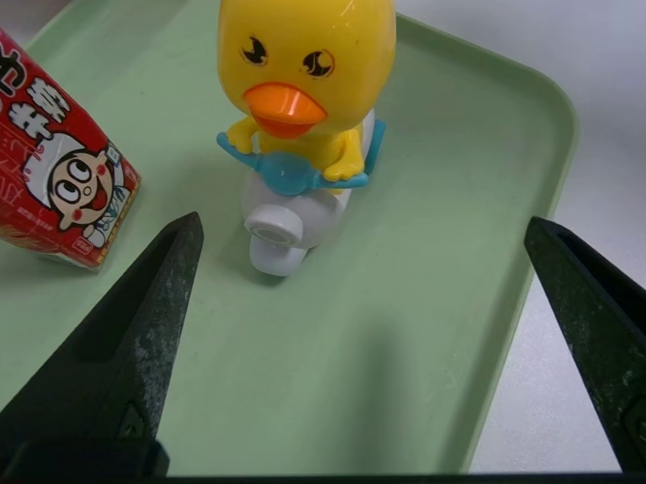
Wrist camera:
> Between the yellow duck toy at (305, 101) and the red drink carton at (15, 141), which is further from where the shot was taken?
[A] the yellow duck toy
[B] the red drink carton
[B] the red drink carton
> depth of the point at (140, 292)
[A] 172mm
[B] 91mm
[B] 91mm
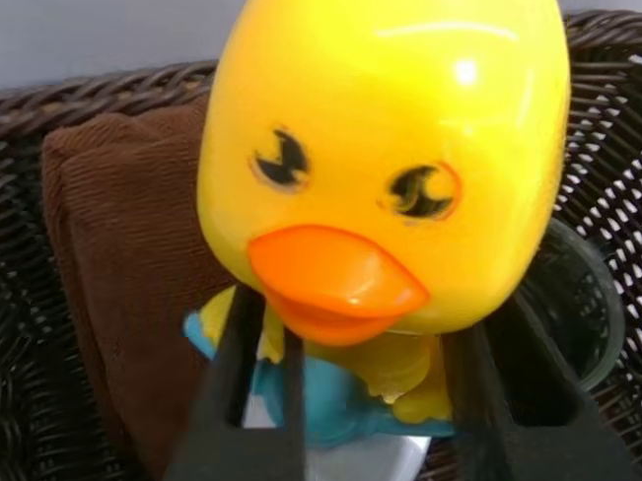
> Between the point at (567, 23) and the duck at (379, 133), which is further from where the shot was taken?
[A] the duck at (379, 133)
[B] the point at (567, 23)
[B] the point at (567, 23)
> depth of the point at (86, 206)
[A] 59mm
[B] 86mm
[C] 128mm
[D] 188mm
[D] 188mm
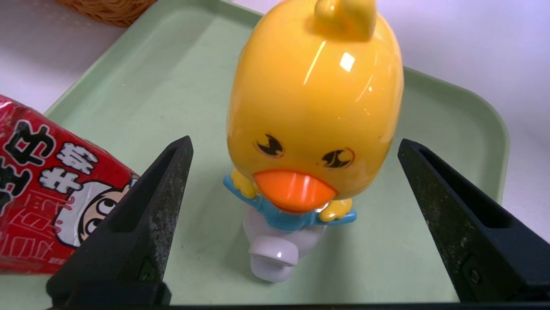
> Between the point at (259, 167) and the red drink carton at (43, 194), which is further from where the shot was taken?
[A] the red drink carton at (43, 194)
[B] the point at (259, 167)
[A] the red drink carton at (43, 194)
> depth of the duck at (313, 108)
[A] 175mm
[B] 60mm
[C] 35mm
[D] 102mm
[B] 60mm
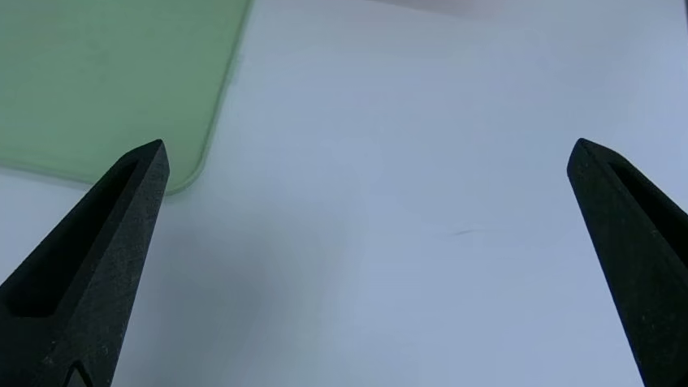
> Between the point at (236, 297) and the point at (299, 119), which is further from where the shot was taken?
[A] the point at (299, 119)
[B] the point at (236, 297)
[A] the point at (299, 119)
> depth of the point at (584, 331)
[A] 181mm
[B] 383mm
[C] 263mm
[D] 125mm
[B] 383mm
